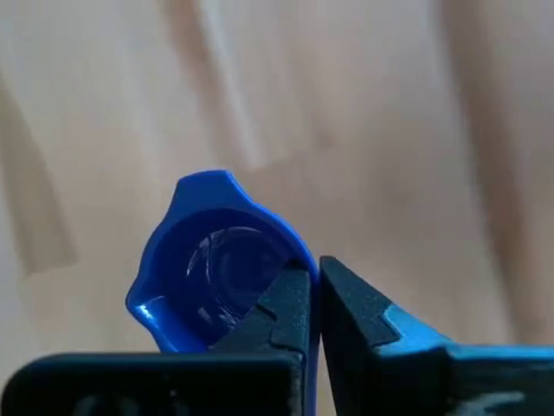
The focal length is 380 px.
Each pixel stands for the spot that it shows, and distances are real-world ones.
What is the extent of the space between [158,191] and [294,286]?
107 millimetres

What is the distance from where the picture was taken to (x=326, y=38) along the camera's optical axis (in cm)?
15.1

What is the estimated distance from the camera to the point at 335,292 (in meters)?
0.081

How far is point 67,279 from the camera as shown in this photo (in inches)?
7.29

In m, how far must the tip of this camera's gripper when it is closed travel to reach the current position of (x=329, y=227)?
0.053

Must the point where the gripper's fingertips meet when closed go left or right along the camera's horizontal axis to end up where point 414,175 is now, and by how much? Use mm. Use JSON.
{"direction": "right", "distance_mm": 45}

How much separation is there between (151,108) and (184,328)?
0.329 ft

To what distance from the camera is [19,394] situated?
0.035 m

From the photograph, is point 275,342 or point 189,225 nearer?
point 275,342

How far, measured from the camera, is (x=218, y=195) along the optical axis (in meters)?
0.102

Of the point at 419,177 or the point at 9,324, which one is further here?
the point at 9,324

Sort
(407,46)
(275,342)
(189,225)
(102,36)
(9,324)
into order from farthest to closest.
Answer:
(9,324) > (102,36) > (407,46) > (189,225) > (275,342)

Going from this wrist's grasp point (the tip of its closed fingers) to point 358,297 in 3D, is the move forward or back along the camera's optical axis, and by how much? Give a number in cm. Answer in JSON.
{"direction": "back", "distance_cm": 3.1}

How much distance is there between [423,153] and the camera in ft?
0.492

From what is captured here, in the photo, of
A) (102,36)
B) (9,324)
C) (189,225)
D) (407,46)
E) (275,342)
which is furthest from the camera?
(9,324)

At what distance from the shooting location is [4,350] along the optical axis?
0.198 m

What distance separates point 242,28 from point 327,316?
124 mm

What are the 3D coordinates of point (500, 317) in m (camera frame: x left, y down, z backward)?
(-0.092, 0.045, -0.153)

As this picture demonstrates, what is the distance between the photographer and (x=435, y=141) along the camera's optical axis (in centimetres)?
14.9

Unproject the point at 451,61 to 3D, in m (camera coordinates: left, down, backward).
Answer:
(-0.067, -0.056, -0.144)

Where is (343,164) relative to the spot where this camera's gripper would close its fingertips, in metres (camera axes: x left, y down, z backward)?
(-0.017, -0.037, -0.047)

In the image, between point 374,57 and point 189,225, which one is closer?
point 189,225

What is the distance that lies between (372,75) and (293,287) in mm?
102

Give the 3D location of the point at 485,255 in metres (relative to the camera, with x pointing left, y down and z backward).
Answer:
(-0.084, 0.019, -0.151)

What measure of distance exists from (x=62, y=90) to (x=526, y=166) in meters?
0.202

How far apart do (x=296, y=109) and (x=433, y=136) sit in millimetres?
56

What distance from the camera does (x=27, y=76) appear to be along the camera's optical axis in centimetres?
17.5
